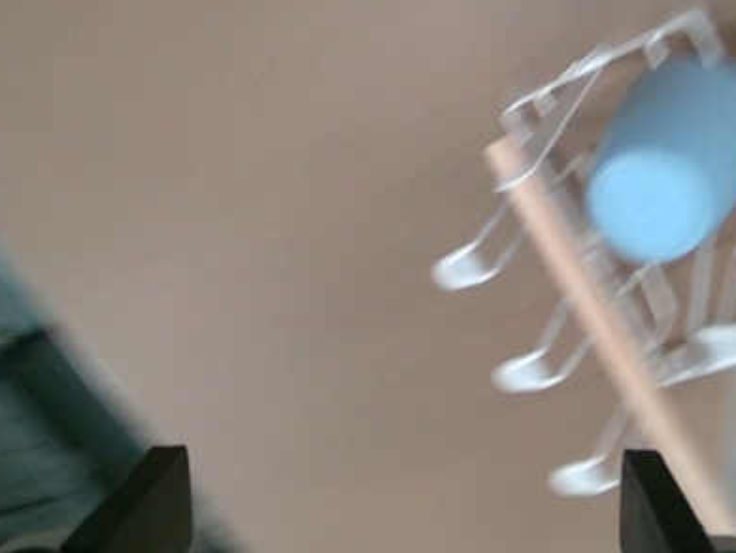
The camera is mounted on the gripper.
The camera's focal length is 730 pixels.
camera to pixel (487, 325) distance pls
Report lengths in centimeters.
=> 57.6 centimeters.
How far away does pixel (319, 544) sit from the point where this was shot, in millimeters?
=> 837 millimeters.
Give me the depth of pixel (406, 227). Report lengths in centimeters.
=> 56.4 centimeters.
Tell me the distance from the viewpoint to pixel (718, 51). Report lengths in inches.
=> 15.4 inches.
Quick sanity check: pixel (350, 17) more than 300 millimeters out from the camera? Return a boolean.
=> True
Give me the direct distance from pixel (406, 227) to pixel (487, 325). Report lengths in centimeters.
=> 10.1 centimeters.
